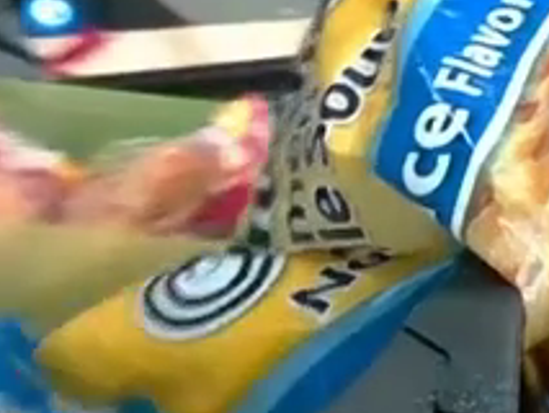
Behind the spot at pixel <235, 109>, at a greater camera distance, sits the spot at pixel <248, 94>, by 19.1 centimetres.
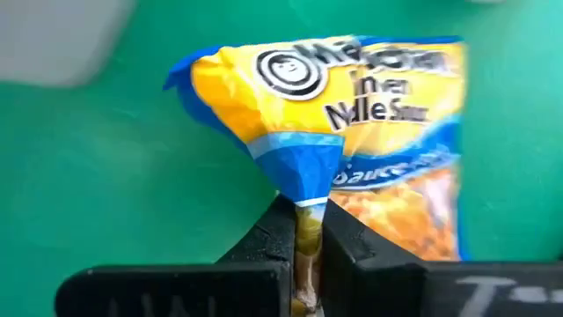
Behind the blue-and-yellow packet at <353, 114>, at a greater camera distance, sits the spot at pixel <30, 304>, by 5.4 centimetres.
